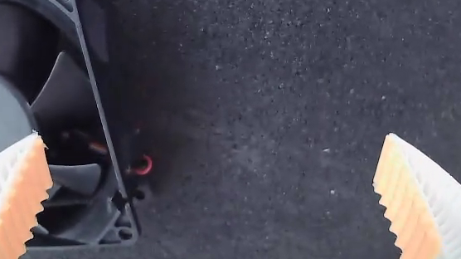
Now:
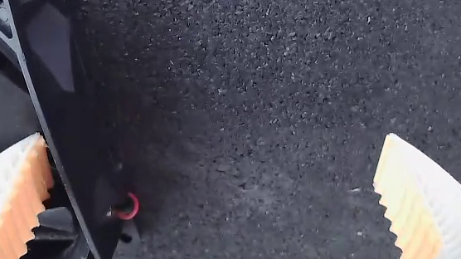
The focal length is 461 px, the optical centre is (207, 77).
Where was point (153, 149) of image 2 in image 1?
[164, 116]
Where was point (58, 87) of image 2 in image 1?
[99, 54]
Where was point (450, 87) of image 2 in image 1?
[398, 63]
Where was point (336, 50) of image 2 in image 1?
[303, 34]
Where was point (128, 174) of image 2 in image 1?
[142, 138]
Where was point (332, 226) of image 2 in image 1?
[310, 183]
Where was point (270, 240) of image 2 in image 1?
[258, 197]
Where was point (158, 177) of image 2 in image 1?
[167, 140]
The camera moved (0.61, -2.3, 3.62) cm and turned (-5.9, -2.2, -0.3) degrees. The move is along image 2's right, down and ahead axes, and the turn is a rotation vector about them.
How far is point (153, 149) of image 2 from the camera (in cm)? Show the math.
In image 1: (164, 116)
Lens distortion: small
With the camera's turn undone = (164, 116) rotated by (5.9, 2.2, 0.3) degrees = (182, 68)
Parallax in y = 68 − 149 = -81 px
Pixels from centre = 68 − 77 = -9 px
Depth = (focal length × move down − pixels from centre × move ahead) / parallax = (461 × (-2.3) − (-9) × 3.62) / (-81) = (-1060.3 − (-32.58)) / (-81) = -1027.72 / (-81) = 12.7 cm
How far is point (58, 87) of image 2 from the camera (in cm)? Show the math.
In image 1: (99, 54)
Lens distortion: too large to triangulate
Estimated depth ≈ 9.8 cm
